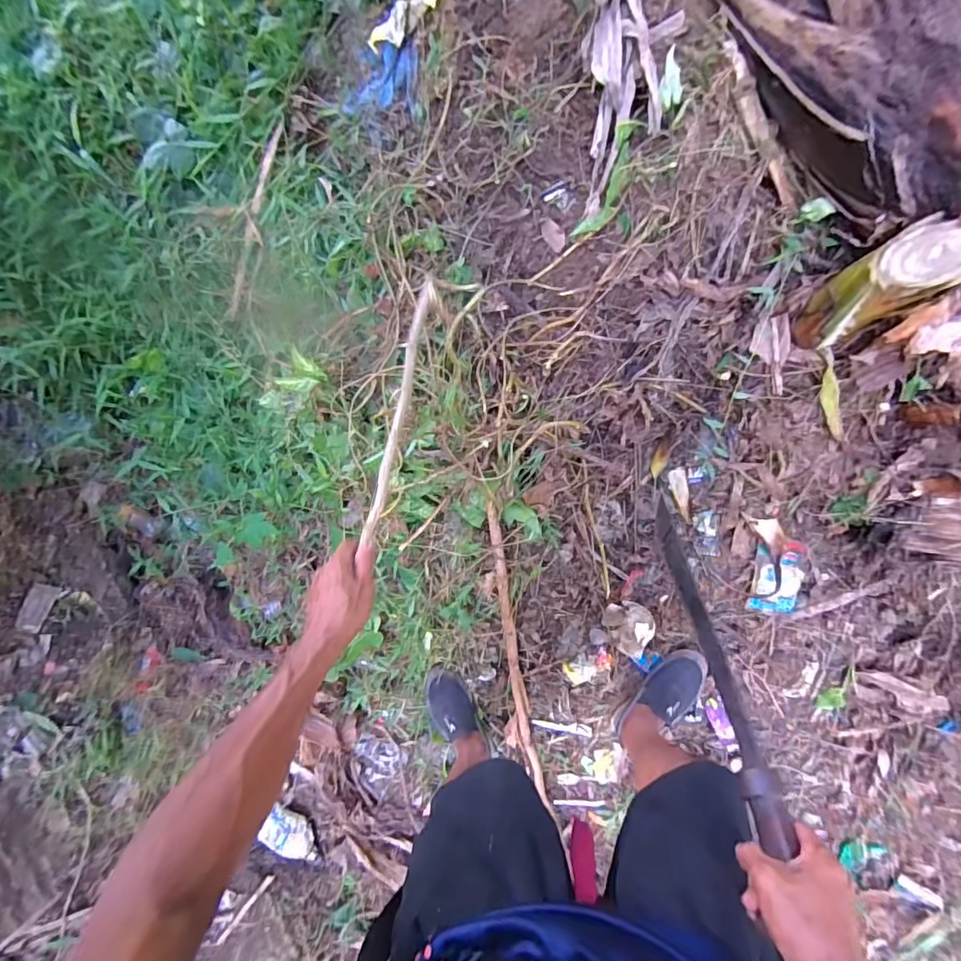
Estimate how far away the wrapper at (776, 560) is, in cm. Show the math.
Edge pixels: (775, 518), (773, 614)
Actual size ≈ 20.3 cm
Size in the image = √((775 − 773)² + (614 − 518)²) = 96 px
Focal length ≈ 490 px
Depth = focal length × actual size ÷ size in the image = 490 × 20.3 ÷ 96 = 103.6 cm
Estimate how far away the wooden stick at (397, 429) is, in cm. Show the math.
Edge pixels: (431, 277), (367, 547)
Actual size ≈ 38.6 cm
Size in the image = √((431 − 367)² + (547 − 277)²) = 277 px
Depth = focal length × actual size ÷ size in the image = 490 × 38.6 ÷ 277 = 68.3 cm
